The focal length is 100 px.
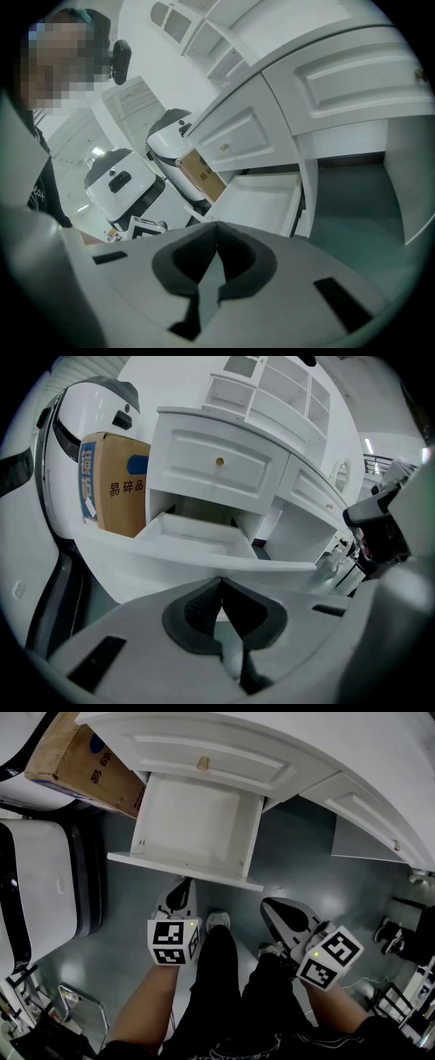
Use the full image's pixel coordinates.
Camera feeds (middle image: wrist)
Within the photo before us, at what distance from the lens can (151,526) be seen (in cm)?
28.0

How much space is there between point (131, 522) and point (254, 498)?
448mm

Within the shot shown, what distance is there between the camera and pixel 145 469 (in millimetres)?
312

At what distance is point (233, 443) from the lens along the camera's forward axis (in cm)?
22.0

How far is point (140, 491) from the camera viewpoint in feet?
1.088

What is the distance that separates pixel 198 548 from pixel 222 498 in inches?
8.05

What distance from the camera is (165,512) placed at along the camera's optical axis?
376 mm

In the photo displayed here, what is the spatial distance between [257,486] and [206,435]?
0.656 ft

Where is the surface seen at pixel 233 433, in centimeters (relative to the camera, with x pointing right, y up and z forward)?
(4.1, 24.3, 20.6)

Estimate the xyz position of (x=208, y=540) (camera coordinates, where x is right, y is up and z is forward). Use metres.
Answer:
(-0.042, -0.052, 0.429)

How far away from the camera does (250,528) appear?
39.6 cm

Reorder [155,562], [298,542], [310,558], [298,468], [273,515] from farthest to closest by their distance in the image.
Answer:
1. [273,515]
2. [298,542]
3. [310,558]
4. [298,468]
5. [155,562]

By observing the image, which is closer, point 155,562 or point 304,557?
point 155,562

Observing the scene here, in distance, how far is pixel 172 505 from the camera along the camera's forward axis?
1.643ft

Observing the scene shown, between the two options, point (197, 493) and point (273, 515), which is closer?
point (197, 493)

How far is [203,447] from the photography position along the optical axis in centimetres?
21.8

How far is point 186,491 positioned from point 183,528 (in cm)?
18.1
